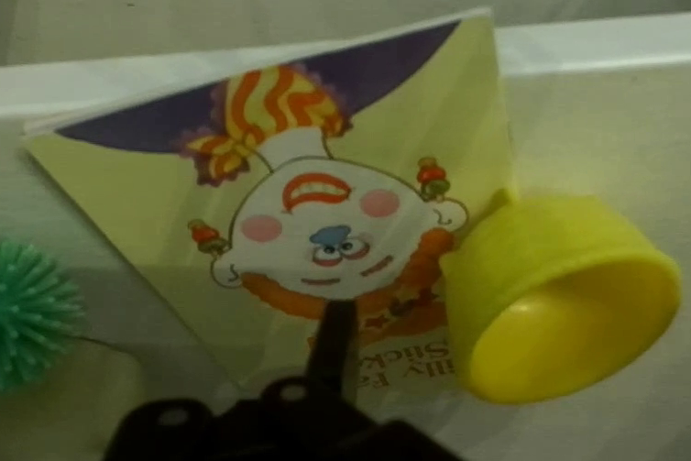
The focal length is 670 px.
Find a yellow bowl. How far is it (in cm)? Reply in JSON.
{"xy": [543, 271], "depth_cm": 14.7}
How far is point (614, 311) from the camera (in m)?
0.174
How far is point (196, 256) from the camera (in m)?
0.178
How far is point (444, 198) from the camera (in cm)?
17.3
